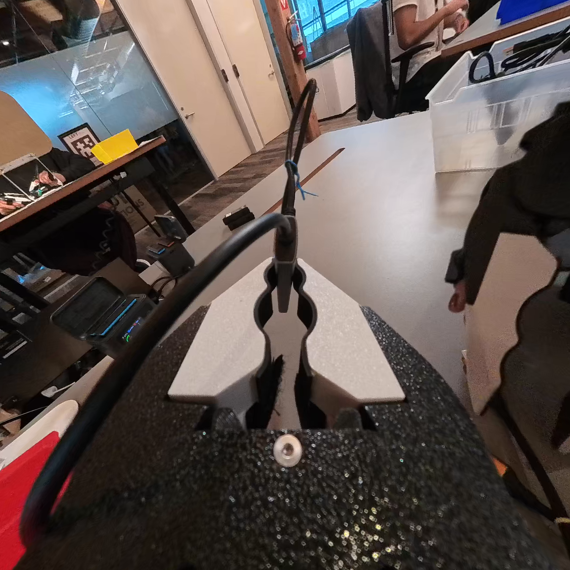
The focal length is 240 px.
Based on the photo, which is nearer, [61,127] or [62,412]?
[62,412]

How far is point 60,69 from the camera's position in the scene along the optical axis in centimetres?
255.2

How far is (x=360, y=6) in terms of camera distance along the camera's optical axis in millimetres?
3858

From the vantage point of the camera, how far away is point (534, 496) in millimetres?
116

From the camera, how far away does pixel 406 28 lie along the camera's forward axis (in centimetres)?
139.0

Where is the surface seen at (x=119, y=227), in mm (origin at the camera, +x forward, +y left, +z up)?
(1672, 1159, 402)

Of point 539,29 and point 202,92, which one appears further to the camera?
point 202,92

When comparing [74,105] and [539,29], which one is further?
[74,105]

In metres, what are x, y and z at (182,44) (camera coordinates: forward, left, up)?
(3.220, 1.381, 3.236)

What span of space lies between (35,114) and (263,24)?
3569 mm

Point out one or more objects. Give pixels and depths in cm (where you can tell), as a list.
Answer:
- thin grey hub (283,290): 13.0 cm
- grey table (385,200): 35.8 cm
- blue tie (298,183)

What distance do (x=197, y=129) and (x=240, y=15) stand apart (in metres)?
1.834

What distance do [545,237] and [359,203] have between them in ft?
0.935

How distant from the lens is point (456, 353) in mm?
177

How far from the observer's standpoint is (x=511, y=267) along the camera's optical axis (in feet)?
0.401

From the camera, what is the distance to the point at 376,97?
68.09 inches

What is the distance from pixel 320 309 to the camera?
3.72 inches

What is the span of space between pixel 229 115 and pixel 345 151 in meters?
4.252
